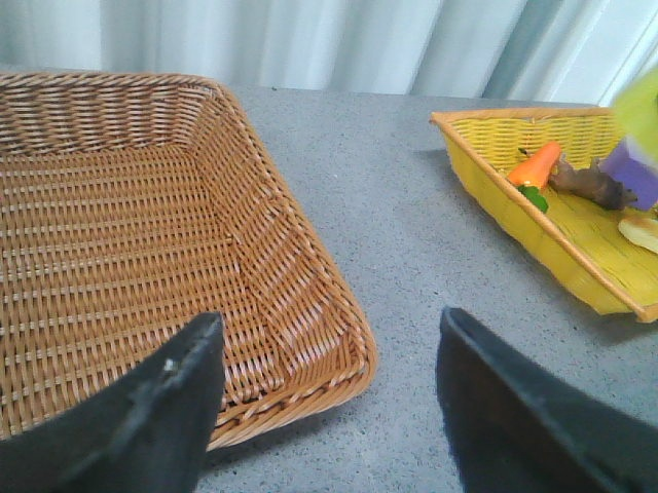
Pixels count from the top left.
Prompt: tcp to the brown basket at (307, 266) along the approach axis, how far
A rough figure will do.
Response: 20 centimeters.

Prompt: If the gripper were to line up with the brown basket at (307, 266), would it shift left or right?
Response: Left.

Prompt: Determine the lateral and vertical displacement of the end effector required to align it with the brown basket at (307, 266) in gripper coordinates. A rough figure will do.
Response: Left by 1 centimeter; down by 7 centimeters.

